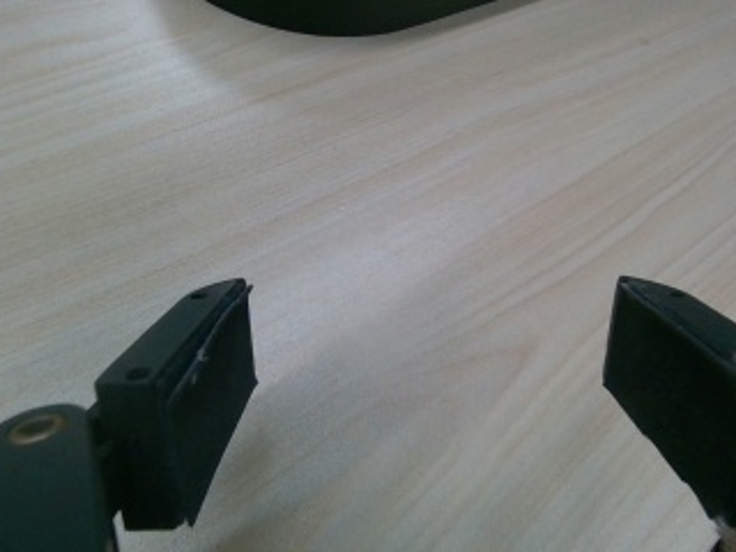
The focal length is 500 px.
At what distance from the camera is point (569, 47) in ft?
0.733

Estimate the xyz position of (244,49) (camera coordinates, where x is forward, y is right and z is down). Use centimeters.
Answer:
(18.6, -4.6, -8.5)

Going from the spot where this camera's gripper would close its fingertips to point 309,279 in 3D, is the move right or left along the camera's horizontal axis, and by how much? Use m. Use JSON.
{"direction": "left", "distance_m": 0.030}

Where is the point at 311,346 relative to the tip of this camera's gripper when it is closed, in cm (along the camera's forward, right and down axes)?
(2.6, -2.9, 1.3)

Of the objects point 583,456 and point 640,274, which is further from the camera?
point 640,274

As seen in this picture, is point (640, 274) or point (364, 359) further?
point (640, 274)

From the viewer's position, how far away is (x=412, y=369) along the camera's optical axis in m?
0.140

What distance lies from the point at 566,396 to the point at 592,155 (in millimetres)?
101

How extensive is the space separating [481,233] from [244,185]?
0.079 meters

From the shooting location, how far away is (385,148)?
0.577 ft

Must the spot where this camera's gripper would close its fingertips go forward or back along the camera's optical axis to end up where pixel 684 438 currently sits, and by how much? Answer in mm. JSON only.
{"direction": "back", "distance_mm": 35}

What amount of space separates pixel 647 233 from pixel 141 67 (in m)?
0.189

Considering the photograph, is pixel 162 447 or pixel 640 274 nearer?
pixel 162 447

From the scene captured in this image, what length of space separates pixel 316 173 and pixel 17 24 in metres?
0.116

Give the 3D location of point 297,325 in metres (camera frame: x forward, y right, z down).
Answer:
(0.140, -0.020, 0.014)

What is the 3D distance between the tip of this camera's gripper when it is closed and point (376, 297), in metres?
0.038

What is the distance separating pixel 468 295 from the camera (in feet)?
0.505

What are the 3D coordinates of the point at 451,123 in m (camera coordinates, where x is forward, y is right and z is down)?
(0.187, 0.032, -0.058)

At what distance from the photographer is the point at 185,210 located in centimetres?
15.0

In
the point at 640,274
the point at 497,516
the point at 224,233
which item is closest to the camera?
the point at 497,516

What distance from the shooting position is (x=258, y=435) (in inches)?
4.92

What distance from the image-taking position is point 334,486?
123mm

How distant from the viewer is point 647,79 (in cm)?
22.3

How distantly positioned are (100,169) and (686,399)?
0.523 ft

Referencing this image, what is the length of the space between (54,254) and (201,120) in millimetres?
63

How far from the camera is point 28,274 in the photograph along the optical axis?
0.438 feet

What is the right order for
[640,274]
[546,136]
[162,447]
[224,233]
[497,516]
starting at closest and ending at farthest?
[162,447] < [497,516] < [224,233] < [640,274] < [546,136]
